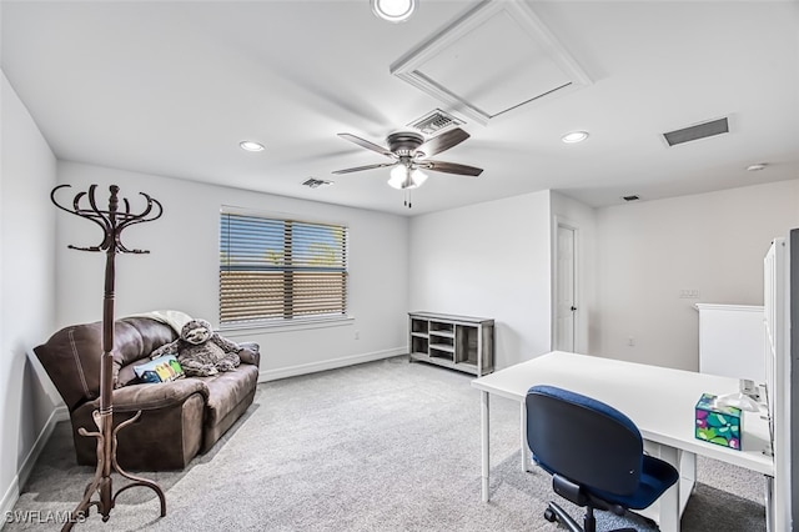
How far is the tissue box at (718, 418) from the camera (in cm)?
131.6
